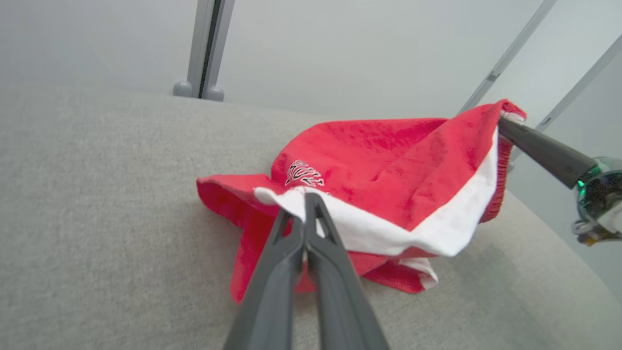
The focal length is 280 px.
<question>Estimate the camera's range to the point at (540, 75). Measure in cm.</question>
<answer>The point at (540, 75) sits about 107.5 cm away.</answer>
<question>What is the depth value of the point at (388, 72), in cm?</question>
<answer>Roughly 83.3 cm.</answer>
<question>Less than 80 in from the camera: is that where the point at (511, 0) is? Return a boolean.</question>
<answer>True</answer>
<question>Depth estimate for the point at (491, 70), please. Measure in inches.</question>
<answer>Close to 40.4 in.</answer>
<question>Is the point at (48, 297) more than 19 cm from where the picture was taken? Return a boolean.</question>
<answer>False</answer>
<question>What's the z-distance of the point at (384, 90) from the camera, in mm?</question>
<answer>That's 874 mm.</answer>
